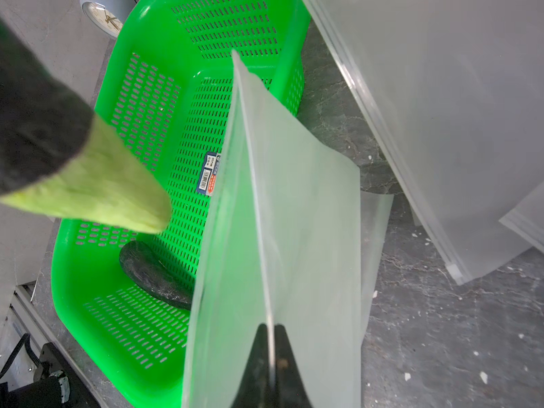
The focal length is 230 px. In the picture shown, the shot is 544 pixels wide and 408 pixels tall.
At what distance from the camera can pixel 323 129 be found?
0.824ft

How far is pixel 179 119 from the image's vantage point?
35.3 cm

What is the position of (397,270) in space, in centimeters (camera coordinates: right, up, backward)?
(11.1, -5.5, -20.1)

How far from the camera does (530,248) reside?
165 mm

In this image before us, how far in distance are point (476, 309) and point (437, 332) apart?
33 millimetres

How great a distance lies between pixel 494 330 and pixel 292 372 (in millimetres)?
192

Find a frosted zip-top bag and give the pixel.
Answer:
[278, 212]

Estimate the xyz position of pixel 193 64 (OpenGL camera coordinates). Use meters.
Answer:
(-0.116, 0.193, -0.341)

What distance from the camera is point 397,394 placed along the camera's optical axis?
7.41 inches

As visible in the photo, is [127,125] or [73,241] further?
[127,125]

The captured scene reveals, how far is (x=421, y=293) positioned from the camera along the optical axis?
0.626ft

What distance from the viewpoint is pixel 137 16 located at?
0.285 meters

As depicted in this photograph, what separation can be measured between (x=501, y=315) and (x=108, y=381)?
1.623 feet

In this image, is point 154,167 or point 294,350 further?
point 154,167

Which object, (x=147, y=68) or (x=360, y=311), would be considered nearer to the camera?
(x=360, y=311)

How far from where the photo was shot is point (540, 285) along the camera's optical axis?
160mm

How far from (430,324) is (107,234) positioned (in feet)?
1.251

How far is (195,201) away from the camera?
0.315 meters
